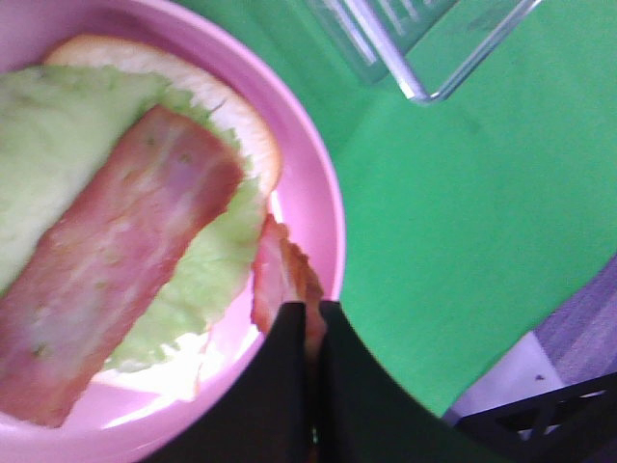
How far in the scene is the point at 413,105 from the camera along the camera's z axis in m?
0.25

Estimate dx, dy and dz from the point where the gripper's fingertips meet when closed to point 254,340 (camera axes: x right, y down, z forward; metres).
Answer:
(-0.024, 0.028, 0.098)

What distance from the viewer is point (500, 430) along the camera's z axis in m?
0.53

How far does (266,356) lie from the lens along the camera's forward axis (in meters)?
0.09

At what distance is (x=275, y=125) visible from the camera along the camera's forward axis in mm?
201

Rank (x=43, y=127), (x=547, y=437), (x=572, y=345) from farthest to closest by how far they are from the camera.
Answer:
1. (x=572, y=345)
2. (x=547, y=437)
3. (x=43, y=127)

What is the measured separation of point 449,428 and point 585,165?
0.31 m

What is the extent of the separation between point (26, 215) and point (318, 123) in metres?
0.13

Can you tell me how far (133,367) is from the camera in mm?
186

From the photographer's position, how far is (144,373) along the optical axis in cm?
19.2

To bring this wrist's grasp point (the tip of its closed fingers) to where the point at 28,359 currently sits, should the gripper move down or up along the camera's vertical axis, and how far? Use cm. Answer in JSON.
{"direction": "down", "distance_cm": 2.1}

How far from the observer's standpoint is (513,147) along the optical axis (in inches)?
11.46

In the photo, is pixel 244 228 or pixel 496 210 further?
pixel 496 210

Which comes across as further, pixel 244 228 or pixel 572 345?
pixel 572 345

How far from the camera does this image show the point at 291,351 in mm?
91

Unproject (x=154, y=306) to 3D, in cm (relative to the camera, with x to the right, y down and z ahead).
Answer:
(-5.7, 3.6, 17.9)

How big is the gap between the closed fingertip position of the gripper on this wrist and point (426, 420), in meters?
0.05

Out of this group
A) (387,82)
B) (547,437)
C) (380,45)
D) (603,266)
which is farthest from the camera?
(547,437)

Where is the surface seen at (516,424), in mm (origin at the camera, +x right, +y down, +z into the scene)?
(238, 243, 544)

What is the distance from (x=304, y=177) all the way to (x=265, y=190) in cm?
2.2

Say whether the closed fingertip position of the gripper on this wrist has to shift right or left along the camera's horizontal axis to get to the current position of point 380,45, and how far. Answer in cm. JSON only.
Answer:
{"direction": "right", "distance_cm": 2.9}

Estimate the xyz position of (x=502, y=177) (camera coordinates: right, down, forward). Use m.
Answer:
(0.120, -0.020, 0.293)

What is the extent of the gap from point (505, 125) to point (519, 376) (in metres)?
0.45

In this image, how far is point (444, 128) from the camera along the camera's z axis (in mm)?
266

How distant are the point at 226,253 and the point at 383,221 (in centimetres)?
10.3

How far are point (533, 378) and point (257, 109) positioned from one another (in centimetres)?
59.9
